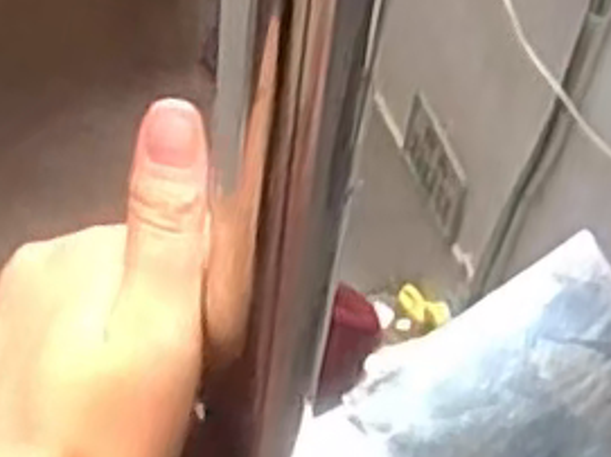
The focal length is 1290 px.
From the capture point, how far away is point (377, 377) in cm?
39.6

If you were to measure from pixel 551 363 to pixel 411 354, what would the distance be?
1.68 inches

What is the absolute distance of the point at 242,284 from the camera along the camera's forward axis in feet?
0.988

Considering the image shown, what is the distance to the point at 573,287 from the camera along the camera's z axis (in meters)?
0.411

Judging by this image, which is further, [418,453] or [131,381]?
[418,453]

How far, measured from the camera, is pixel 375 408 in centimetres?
39.2

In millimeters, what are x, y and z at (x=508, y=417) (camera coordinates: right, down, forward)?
(61, 58, 397)

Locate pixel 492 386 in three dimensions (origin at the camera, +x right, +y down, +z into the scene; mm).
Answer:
(57, 48, 399)

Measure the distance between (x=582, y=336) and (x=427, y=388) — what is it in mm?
52

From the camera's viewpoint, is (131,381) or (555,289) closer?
(131,381)

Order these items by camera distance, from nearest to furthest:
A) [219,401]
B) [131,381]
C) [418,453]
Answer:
[131,381], [219,401], [418,453]

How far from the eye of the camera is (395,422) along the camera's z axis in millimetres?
390

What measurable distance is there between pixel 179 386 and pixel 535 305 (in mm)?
137

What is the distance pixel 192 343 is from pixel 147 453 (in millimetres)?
30

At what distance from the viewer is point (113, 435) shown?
12.33 inches

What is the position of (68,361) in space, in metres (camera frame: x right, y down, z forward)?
(-0.059, 0.033, 0.316)

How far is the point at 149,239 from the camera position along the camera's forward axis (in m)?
0.322

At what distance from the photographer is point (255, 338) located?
31.9 cm

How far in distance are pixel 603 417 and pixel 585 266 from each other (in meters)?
0.047

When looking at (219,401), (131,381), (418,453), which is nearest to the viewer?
(131,381)

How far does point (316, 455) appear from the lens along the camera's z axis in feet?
1.284

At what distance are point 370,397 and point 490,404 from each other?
36 millimetres

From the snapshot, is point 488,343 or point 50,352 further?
point 488,343
